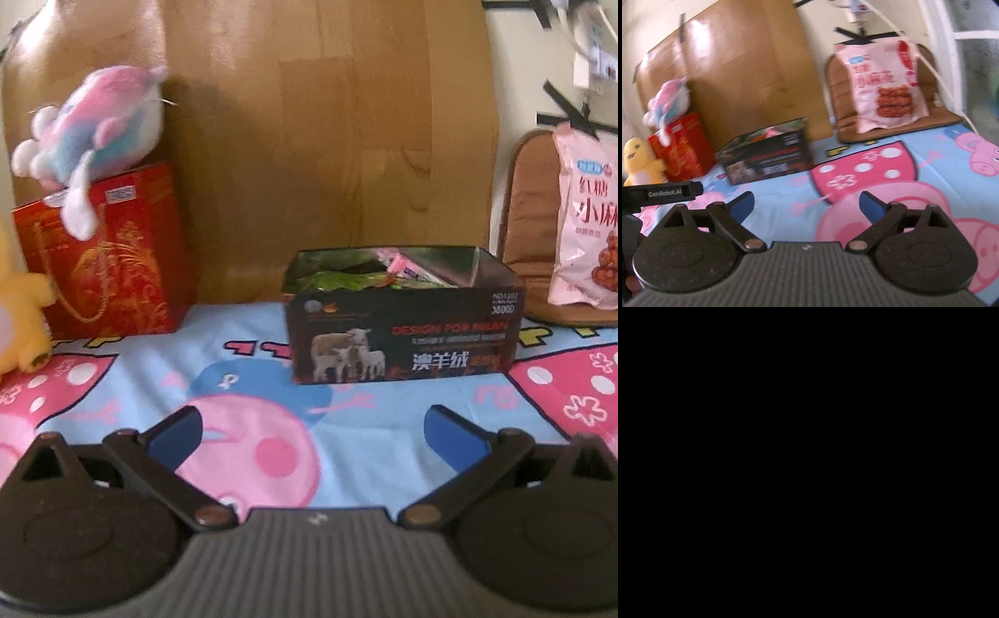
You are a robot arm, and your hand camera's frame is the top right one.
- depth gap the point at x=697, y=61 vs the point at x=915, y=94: 7.4 cm
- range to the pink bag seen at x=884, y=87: 36.0 cm
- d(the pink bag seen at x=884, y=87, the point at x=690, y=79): 58.6 cm
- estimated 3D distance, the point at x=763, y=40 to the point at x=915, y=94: 42.3 cm
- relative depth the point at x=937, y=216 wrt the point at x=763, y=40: -33.6 cm
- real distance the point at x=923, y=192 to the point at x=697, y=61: 65.8 cm
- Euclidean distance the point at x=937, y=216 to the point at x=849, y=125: 43.8 cm
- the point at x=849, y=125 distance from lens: 48.7 cm
